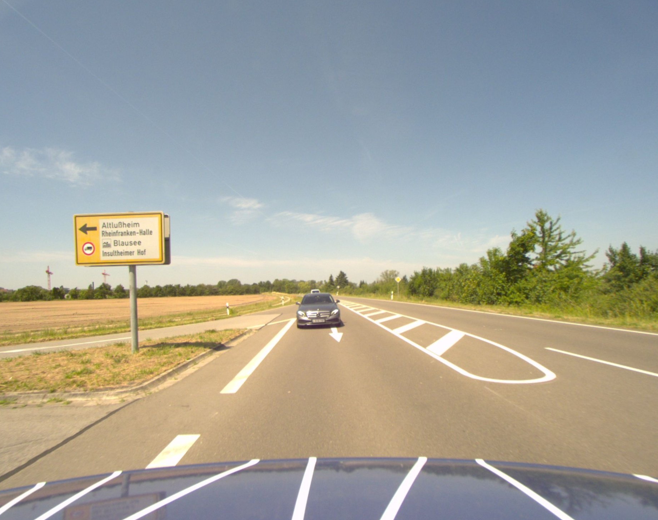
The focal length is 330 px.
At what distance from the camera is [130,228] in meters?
7.74

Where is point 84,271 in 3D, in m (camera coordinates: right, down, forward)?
(-6.03, 0.29, 7.69)

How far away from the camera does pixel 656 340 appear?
882cm

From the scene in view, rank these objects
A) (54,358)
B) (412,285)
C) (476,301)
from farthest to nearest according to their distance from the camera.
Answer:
(412,285), (476,301), (54,358)

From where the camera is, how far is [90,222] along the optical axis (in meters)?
7.69

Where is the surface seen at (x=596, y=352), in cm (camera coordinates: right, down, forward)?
(614, 217, 765)

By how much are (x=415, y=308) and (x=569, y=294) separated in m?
9.72

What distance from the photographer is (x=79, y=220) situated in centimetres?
772

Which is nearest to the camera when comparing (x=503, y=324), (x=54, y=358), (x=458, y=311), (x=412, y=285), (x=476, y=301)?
(x=54, y=358)

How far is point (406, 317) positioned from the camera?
1730cm

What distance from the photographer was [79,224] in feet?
25.2

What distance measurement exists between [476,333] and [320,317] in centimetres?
567

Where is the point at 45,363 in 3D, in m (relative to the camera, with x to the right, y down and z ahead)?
(-7.06, 2.57, 7.48)

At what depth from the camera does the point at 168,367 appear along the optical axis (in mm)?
6776

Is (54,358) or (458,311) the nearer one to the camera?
(54,358)

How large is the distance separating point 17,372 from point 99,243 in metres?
3.36

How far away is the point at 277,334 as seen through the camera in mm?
12646

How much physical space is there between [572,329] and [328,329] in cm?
860

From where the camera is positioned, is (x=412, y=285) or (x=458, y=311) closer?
(x=458, y=311)

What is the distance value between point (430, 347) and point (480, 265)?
2230cm

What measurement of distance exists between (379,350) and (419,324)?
5633mm

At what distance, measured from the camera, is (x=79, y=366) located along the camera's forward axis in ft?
22.9

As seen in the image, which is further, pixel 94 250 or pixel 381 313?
pixel 381 313
